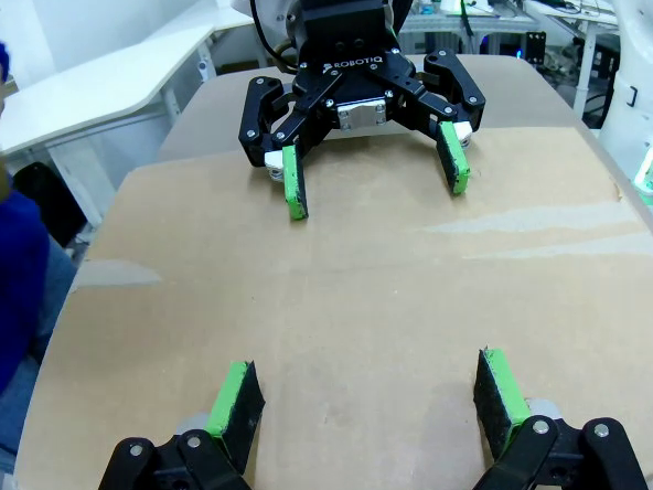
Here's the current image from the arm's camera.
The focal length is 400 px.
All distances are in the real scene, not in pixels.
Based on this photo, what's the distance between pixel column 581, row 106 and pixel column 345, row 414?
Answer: 2009 mm
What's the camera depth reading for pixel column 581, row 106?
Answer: 1563 mm
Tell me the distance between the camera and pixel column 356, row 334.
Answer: 156 mm
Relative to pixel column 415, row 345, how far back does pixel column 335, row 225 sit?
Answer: 65 mm
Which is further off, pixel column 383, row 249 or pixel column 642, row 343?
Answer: pixel column 383, row 249
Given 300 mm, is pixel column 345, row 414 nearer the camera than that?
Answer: yes
